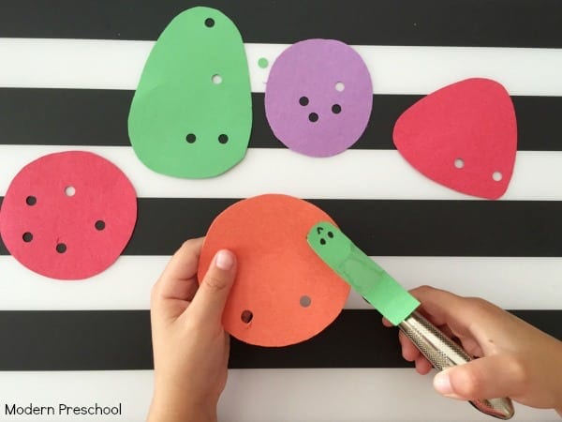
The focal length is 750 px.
<question>For real, which is bigger: the silver hole punch handle or the construction paper cutout seen at (194, 97)?</question>
<answer>the construction paper cutout</answer>
<question>To grasp the orange paper circle seen at (275, 271), what opening width is needed in m?</question>
<answer>0.088 meters</answer>
<question>How wide does the silver hole punch handle measure in m?</question>
<answer>0.017 meters</answer>
<question>Would the red paper strawberry make it through a 0.13 meters-wide passage?</question>
<answer>yes</answer>
<question>Length of the green paper caterpillar in m?</question>
<answer>0.074 meters</answer>
<question>Between the red paper strawberry seen at (462, 137) and the silver hole punch handle seen at (449, 358), how far is it in m?</question>
<answer>0.157 meters</answer>
<question>How wide do my fingers need to spread to hold the green paper caterpillar in m?</question>
<answer>0.019 meters</answer>
